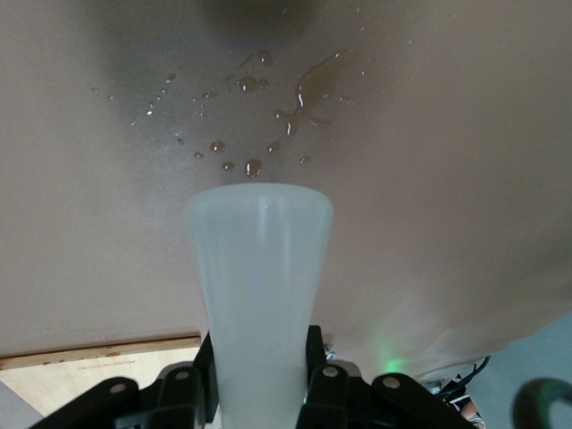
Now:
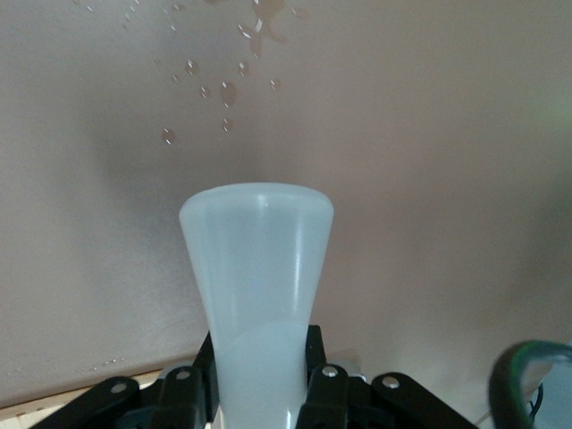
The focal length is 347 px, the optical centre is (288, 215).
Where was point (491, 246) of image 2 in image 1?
[484, 276]
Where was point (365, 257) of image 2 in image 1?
[360, 282]
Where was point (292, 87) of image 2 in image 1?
[323, 163]
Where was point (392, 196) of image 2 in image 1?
[401, 243]
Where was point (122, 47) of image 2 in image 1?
[143, 129]
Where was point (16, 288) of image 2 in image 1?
[39, 292]
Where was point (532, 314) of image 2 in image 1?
[502, 317]
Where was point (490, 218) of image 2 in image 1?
[492, 259]
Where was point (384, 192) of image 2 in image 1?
[394, 241]
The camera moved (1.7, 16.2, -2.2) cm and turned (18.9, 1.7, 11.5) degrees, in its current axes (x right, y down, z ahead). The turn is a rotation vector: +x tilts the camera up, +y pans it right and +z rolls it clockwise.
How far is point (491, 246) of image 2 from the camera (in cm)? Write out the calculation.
Match in image 1: (484, 276)
Lens distortion: small
Corrected for the turn = (484, 276) rotated by (-18.9, -1.7, -11.5) degrees = (510, 357)
Parallax in y = 357 - 246 = 111 px
Pixels from centre = 357 - 215 = 142 px
Depth = (focal length * move down - pixels from centre * move ahead) / parallax = (347 * 16.2 - 142 * (-2.2)) / 111 = (5621.4 - (-312.4)) / 111 = 5933.8 / 111 = 53.5 cm
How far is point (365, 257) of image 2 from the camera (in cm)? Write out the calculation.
Match in image 1: (360, 282)
Lens distortion: small
Corrected for the turn = (360, 282) rotated by (-18.9, -1.7, -11.5) degrees = (383, 394)
Parallax in y = 394 - 257 = 137 px
Pixels from centre = 394 - 215 = 179 px
Depth = (focal length * move down - pixels from centre * move ahead) / parallax = (347 * 16.2 - 179 * (-2.2)) / 137 = (5621.4 - (-393.8)) / 137 = 6015.2 / 137 = 43.9 cm
